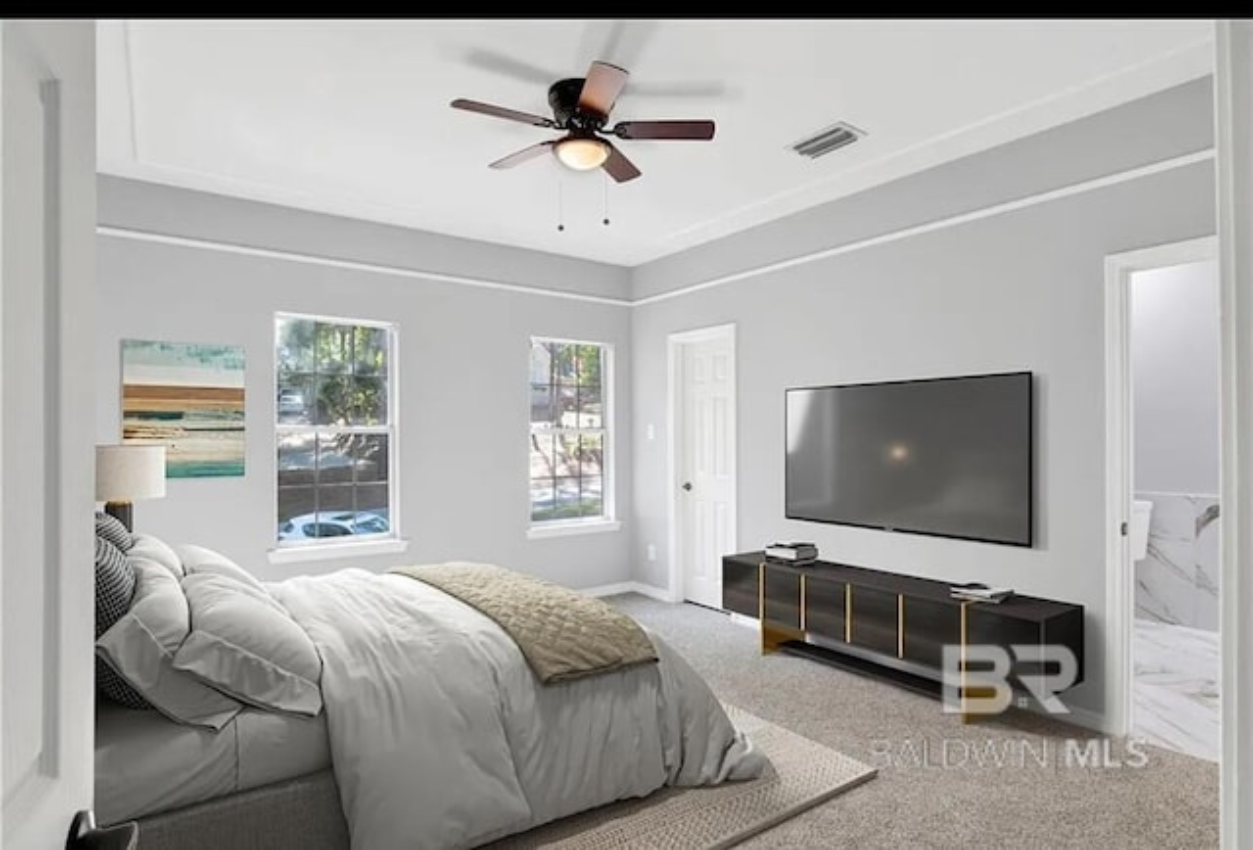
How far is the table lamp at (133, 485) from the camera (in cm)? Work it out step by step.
Endpoints: (129, 443), (129, 531)
Physical size ≈ 32.9 cm
Apparent size = 531 − 443 = 88 px
Focal length ≈ 760 px
Depth = focal length × physical size ÷ apparent size = 760 × 32.9 ÷ 88 = 284.1 cm
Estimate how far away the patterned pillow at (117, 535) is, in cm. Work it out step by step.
Endpoints: (95, 519), (134, 543)
Physical size ≈ 14.9 cm
Apparent size = √((134 − 95)² + (543 − 519)²) = 46 px
Depth = focal length × physical size ÷ apparent size = 760 × 14.9 ÷ 46 = 246.2 cm
